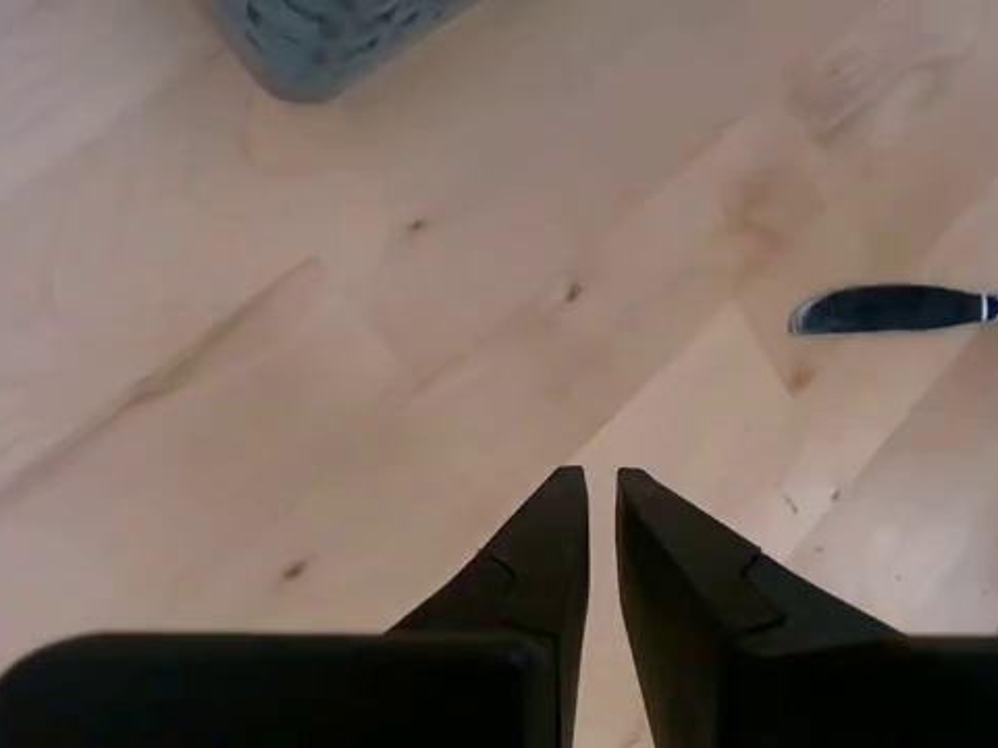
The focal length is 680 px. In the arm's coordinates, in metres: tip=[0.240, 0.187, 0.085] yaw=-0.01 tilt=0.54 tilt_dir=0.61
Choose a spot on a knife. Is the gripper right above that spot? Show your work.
Knife: pixel (899, 308)
Spot straight below the gripper: (450, 437)
Gap right in the image ~ 0.182 m
Gap up in the image ~ 0.039 m
Image right, in the arm's axes = (cos(yaw), sin(yaw)) = (cos(-0.01), sin(-0.01)) = (1.000, -0.010)
Image up, in the arm's axes = (-sin(yaw), cos(yaw)) = (0.010, 1.000)
Move = gap right * image right + gap up * image up = 0.182 * (1.000, -0.010) + 0.039 * (0.010, 1.000) = (0.182, 0.037) m
Goal = tip + move = (0.240, 0.187) + (0.182, 0.037) = (0.422, 0.224) m
Distance to move = sqrt(0.182**2 + 0.037**2) = 0.186 m
Lined up (within 0.02 m)? 0.186 >= 0.02, so no
